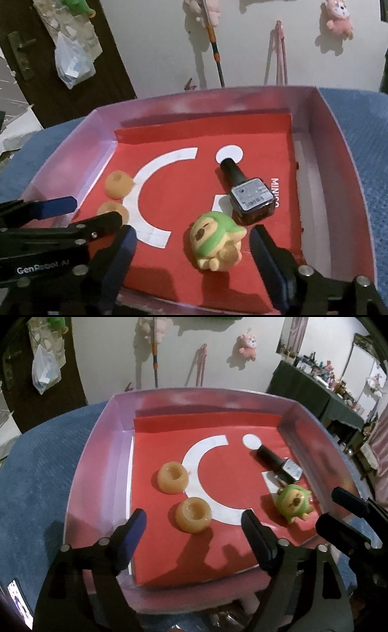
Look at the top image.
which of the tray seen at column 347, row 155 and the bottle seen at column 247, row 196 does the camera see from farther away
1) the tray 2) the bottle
2
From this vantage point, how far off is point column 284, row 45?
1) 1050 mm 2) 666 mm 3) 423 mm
1
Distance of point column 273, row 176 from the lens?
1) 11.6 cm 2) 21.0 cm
2
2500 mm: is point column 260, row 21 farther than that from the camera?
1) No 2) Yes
1
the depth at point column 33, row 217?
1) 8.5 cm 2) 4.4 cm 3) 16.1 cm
3
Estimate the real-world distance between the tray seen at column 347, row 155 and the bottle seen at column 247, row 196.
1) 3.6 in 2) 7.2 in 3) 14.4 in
1
